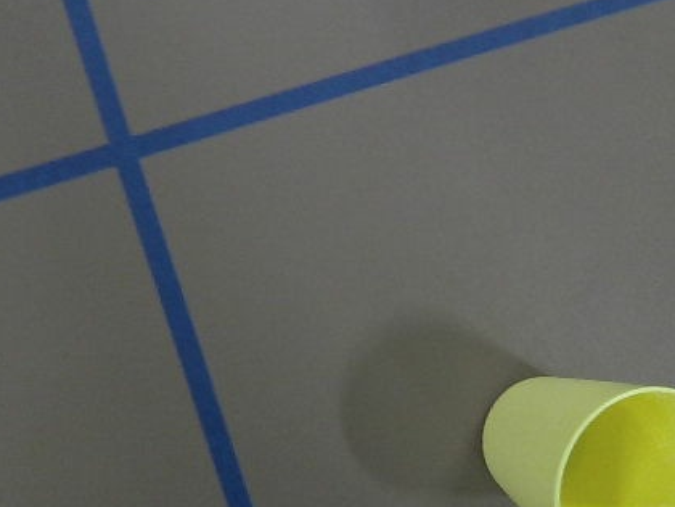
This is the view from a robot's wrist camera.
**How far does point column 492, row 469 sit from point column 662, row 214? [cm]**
The distance is about 14.9 centimetres.

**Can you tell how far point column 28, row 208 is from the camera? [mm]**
Around 299 millimetres.

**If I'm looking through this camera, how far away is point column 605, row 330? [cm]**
I'd estimate 36.5 centimetres.

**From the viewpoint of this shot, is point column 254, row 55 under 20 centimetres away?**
No

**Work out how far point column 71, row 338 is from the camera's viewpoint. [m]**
It's roughly 0.303 metres from the lens.

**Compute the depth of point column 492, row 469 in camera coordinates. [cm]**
The depth is 33.9 centimetres.

